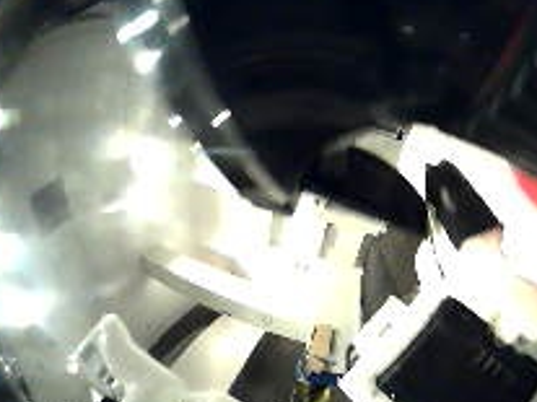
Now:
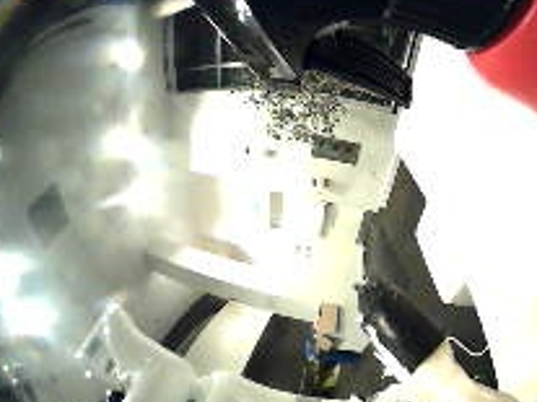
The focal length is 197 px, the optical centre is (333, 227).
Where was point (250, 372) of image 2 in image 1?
[237, 389]
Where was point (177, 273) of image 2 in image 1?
[173, 281]
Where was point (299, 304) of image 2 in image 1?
[293, 324]
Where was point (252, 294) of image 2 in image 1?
[247, 310]
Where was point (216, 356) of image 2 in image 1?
[203, 371]
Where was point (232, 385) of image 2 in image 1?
out of view
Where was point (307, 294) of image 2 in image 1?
[302, 314]
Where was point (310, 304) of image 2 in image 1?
[304, 324]
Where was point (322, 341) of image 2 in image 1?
[315, 362]
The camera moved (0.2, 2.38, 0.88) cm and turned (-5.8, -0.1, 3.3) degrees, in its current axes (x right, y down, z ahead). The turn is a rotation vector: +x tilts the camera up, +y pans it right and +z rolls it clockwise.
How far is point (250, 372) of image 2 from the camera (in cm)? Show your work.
Match in image 1: (237, 389)
Lens distortion: too large to triangulate
Depth by eye ≈ 276.1 cm
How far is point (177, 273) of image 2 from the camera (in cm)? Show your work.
Match in image 1: (173, 281)
Lens distortion: too large to triangulate
Depth by eye ≈ 267.6 cm
